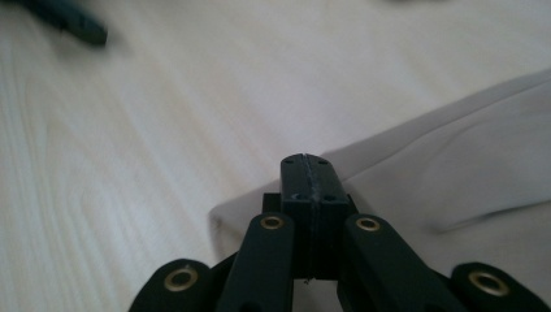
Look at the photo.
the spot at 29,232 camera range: 13.5 cm
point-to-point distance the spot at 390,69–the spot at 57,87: 19.7 cm
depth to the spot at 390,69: 15.4 cm
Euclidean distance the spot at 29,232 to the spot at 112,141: 5.7 cm
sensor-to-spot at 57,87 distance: 17.2 cm
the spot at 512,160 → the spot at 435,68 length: 6.0 cm
